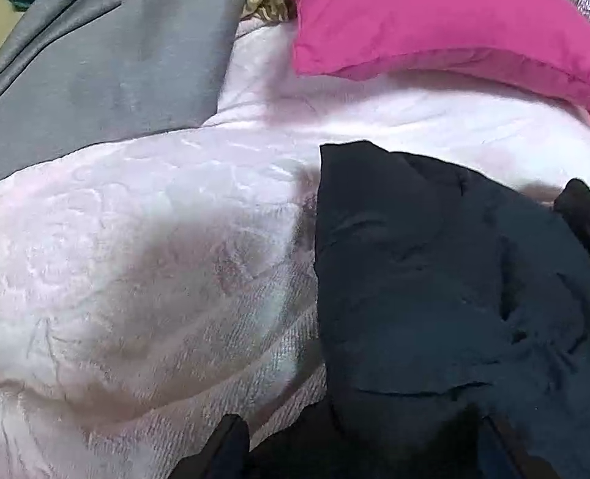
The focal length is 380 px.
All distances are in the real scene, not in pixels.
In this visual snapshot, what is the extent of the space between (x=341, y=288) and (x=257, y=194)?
132 millimetres

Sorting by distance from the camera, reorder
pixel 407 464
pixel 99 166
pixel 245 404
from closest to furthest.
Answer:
pixel 407 464, pixel 245 404, pixel 99 166

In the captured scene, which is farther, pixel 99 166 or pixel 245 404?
pixel 99 166

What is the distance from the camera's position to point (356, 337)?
0.119 metres

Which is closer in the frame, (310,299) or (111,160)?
(310,299)

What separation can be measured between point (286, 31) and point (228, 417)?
36.2cm

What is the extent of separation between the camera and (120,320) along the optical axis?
17.7 centimetres

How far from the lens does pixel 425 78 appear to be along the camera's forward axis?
1.036 feet

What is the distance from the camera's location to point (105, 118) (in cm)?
28.7

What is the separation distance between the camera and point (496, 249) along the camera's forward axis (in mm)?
159

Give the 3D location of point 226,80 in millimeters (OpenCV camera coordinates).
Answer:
(-73, -162, 352)

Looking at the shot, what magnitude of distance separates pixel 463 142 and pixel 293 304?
0.755 feet

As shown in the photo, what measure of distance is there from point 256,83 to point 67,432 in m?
0.329

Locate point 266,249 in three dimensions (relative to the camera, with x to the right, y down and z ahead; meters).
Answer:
(-0.016, 0.006, 0.211)

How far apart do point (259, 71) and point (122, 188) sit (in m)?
0.186

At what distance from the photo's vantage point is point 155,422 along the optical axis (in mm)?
136

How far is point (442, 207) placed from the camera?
0.560 feet

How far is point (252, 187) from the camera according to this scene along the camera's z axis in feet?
0.844

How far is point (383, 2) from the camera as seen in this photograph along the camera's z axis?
0.209m

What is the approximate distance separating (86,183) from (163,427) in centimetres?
20.1

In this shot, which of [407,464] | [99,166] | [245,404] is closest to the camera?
[407,464]

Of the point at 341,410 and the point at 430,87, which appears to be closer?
the point at 341,410

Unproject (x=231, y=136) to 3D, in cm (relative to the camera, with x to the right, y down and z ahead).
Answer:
(-5.5, -8.9, 30.8)
